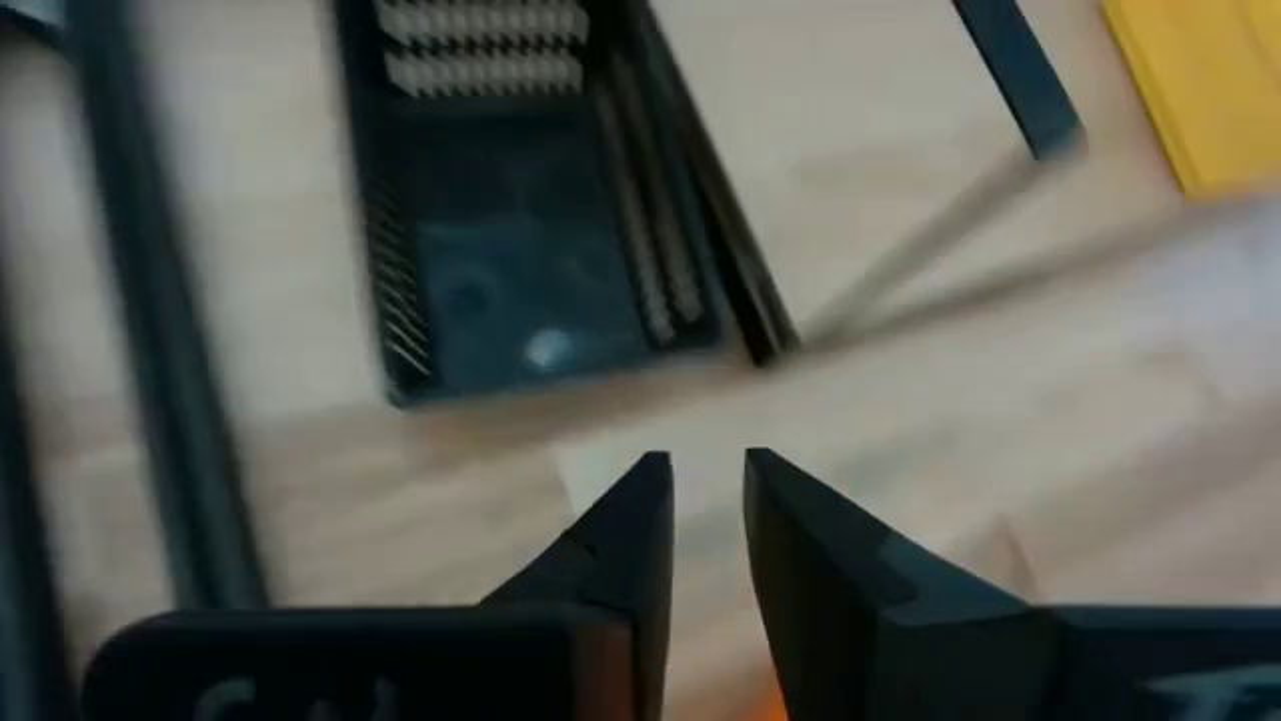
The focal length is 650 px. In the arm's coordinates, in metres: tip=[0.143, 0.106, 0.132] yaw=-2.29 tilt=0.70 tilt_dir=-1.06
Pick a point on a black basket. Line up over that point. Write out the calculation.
Black basket: at (541, 229)
Spot straight below the gripper: (570, 530)
Error right in the image: about -0.018 m
Error up in the image: about 0.122 m
Image right, in the arm's axes = (cos(yaw), sin(yaw)) = (cos(-2.29), sin(-2.29)) = (-0.659, -0.752)
Image up, in the arm's axes = (-sin(yaw), cos(yaw)) = (0.752, -0.659)
Move = error right * image right + error up * image up = -0.018 * (-0.659, -0.752) + 0.122 * (0.752, -0.659) = (0.104, -0.067) m
New position = tip + move = (0.143, 0.106) + (0.104, -0.067) = (0.247, 0.039) m
Length of the move = sqrt(0.104^2 + (-0.067)^2) = 0.124 m
Already lined up (within 0.02 m)? 0.124 >= 0.02, so no
